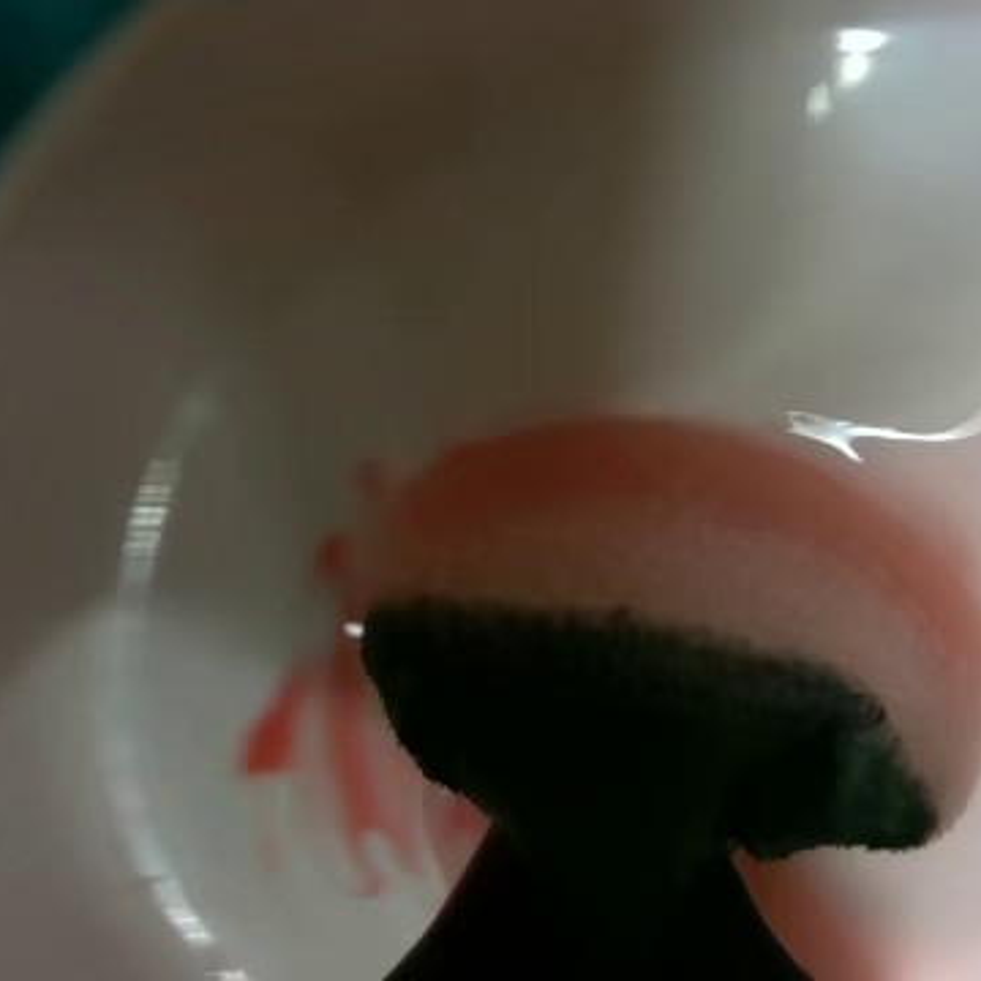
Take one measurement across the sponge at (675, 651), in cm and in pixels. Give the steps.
Real span ≈ 5.3 cm
Edge pixels: (416, 760), (932, 545)
Apparent span = √((932 − 416)² + (760 − 545)²) = 559 px
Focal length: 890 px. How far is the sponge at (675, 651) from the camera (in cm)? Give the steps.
Depth = focal length × real span ÷ apparent span = 890 × 5.3 ÷ 559 = 8.4 cm
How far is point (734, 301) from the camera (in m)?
0.07
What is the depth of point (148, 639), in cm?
8.3
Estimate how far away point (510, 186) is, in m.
0.07
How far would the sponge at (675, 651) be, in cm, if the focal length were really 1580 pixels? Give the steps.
Depth = focal length × real span ÷ apparent span = 1580 × 5.3 ÷ 559 = 15.0 cm
